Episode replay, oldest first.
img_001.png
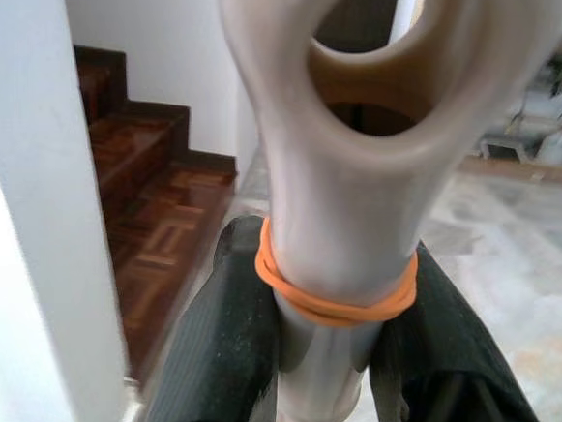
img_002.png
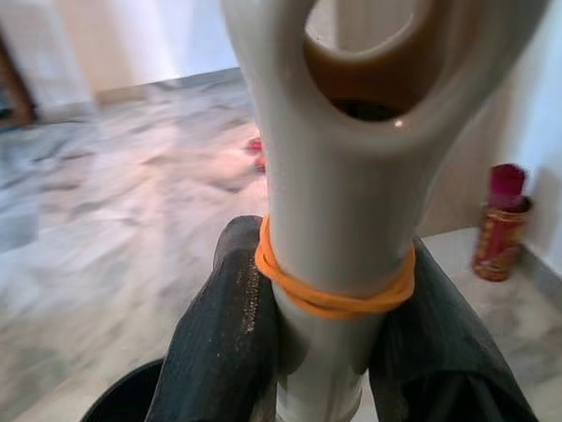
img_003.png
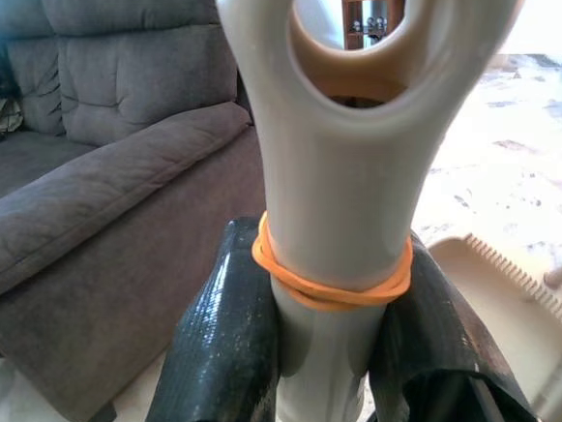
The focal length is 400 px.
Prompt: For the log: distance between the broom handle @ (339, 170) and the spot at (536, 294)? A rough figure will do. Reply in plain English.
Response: The distance is about 40 cm.

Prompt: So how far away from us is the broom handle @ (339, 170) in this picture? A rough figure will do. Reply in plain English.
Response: 7 cm from the camera.

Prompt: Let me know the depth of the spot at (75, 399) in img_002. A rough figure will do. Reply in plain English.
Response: It's roughly 89 cm from the lens.

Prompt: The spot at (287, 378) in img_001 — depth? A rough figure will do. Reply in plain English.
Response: Approximately 8 cm.

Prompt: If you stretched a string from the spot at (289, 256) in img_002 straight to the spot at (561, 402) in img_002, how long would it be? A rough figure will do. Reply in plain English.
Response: Estimated: 99 cm.

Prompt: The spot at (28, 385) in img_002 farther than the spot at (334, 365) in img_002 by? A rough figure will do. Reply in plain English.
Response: Approximately 86 cm.

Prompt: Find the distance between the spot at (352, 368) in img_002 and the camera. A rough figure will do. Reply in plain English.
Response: The camera is 8 cm from the spot at (352, 368) in img_002.

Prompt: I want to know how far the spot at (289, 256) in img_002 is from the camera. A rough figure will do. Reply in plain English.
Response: 6 cm.

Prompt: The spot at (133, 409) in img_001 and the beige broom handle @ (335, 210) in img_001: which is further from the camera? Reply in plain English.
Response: The spot at (133, 409) in img_001 is the farther one.

